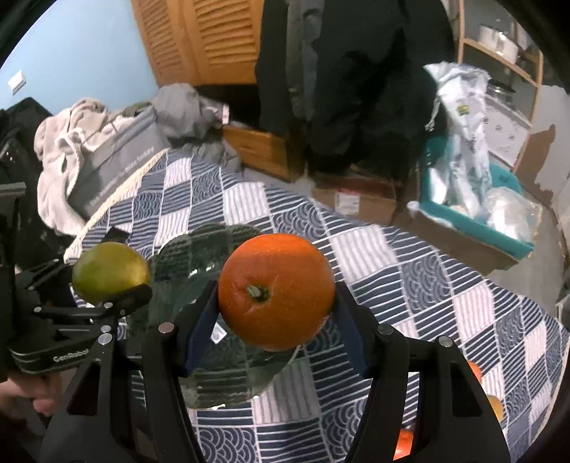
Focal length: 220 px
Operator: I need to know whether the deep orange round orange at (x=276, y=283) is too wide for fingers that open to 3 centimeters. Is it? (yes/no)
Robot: yes
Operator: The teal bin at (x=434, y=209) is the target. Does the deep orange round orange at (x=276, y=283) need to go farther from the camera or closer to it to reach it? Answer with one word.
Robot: farther
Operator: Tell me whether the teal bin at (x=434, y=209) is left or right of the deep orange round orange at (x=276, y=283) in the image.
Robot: right
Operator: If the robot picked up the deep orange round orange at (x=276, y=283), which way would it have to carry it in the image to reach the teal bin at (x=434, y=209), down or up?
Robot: up
